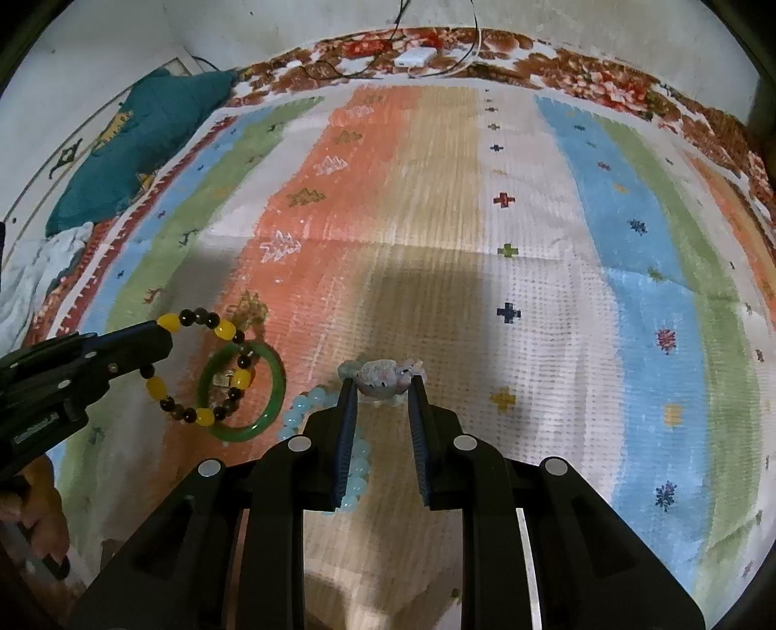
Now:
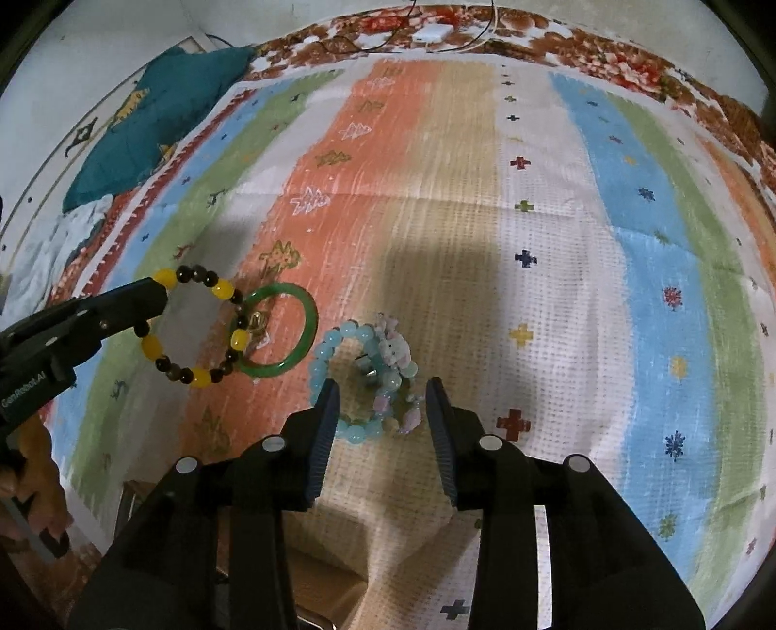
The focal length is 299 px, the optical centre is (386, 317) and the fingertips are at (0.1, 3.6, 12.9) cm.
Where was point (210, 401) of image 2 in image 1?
[180, 459]
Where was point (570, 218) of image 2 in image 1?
[557, 262]
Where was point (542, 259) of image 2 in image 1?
[527, 312]
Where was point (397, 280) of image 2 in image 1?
[370, 340]
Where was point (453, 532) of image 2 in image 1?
[430, 600]
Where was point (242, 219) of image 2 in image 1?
[211, 264]
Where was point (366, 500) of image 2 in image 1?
[341, 568]
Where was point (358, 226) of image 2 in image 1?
[329, 277]
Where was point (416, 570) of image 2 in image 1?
out of view
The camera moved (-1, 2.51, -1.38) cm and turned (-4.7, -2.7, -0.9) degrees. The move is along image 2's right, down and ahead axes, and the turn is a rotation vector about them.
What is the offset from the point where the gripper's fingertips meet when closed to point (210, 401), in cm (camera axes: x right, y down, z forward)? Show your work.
Same point in image 1: (180, 459)
Lens distortion: too large to triangulate
Estimated depth: about 19.0 cm
Right of the camera: about -13.3 cm
Down from the camera: about 6.4 cm
Offset = (right, down, depth) - fingertips = (-13.3, 6.4, 19.0) - (0.1, 3.6, 12.9) = (-13.4, 2.8, 6.1) cm
If I closed now, would that point be between the fingertips? no
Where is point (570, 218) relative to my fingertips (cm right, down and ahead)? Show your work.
Same point in image 1: (557, 262)
Lens distortion: too large to triangulate
Estimated depth: about 20.4 cm
Right of the camera: about 15.2 cm
Down from the camera: about -8.2 cm
Offset = (right, down, depth) - fingertips = (15.2, -8.2, 20.4) - (0.1, 3.6, 12.9) = (15.1, -11.8, 7.5) cm
If I closed now, would that point be between the fingertips? no
